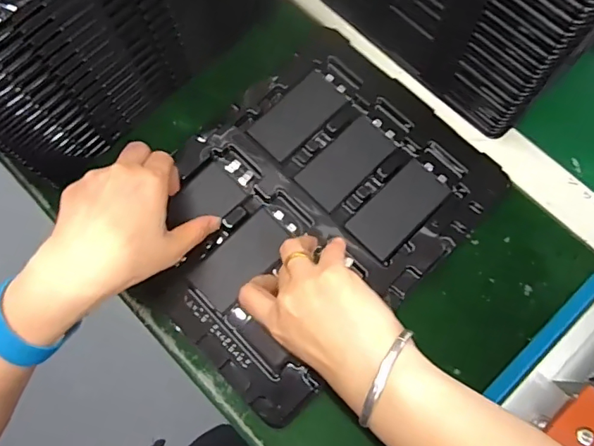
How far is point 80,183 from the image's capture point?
0.345 meters

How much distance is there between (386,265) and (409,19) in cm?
19.8

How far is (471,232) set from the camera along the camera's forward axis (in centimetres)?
40.8

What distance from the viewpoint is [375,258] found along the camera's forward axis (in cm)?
39.5

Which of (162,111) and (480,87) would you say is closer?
(480,87)

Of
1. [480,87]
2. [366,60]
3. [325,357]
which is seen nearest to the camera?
[325,357]

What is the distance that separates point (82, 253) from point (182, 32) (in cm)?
20.0

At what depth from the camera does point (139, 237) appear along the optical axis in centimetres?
32.8

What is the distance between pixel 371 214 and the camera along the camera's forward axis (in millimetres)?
407

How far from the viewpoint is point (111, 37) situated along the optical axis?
0.353m

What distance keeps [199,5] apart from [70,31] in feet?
0.363

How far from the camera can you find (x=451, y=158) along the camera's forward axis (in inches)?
16.38

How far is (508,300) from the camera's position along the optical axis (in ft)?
1.295

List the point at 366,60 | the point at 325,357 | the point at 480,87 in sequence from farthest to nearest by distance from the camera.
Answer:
the point at 366,60
the point at 480,87
the point at 325,357

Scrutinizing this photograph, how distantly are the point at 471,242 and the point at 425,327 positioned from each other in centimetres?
8.1

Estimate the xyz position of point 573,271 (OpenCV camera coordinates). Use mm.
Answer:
(219, 38, 394)

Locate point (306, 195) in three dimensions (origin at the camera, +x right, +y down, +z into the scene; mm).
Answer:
(8, -23, 413)

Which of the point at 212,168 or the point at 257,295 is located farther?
the point at 212,168

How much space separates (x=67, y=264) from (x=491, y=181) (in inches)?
12.79

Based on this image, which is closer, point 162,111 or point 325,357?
point 325,357

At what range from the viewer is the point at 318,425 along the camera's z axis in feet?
1.210

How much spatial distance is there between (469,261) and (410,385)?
0.177m

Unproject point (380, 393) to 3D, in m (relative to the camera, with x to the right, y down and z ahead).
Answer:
(0.043, 0.089, 0.260)
